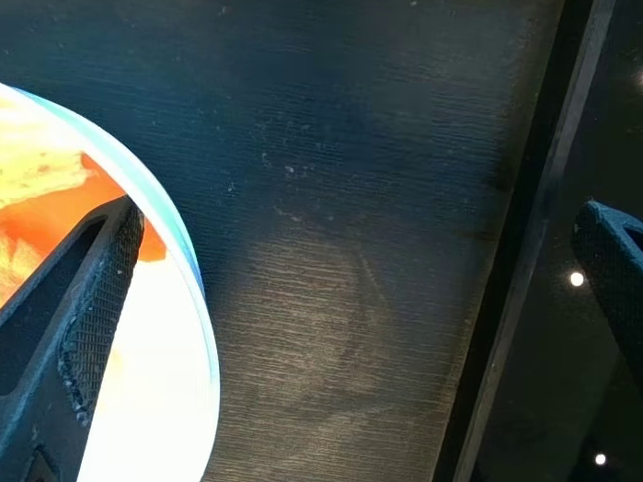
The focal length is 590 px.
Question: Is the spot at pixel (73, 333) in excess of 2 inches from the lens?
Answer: Yep

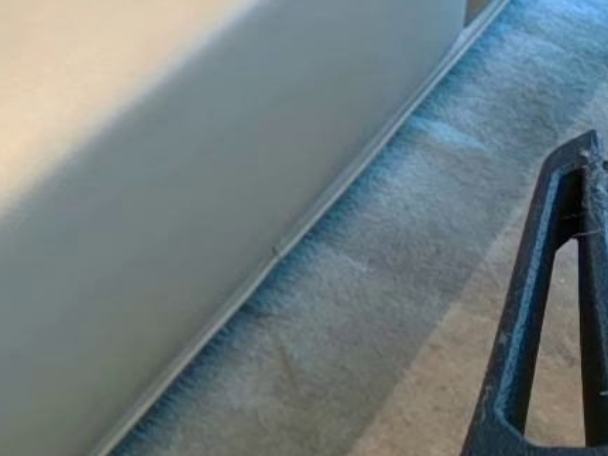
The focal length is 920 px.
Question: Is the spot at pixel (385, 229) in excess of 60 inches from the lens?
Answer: Nope

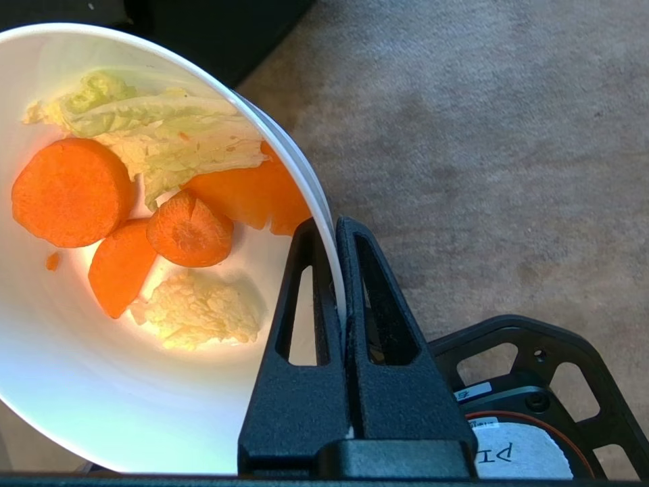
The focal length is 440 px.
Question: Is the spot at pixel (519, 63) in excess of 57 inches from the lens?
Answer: Nope

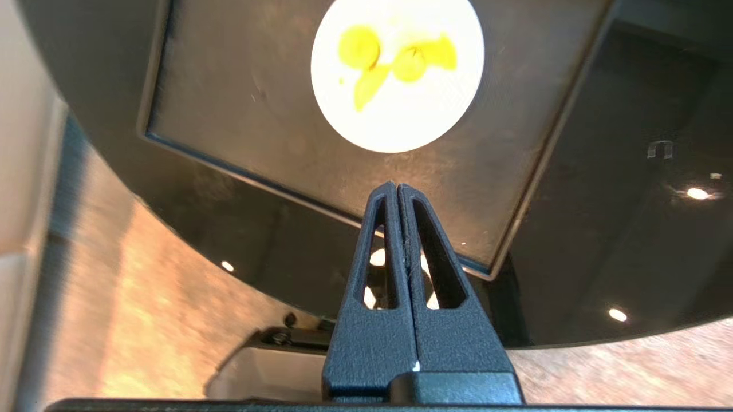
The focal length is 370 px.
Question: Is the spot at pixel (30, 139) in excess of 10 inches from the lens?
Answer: Yep

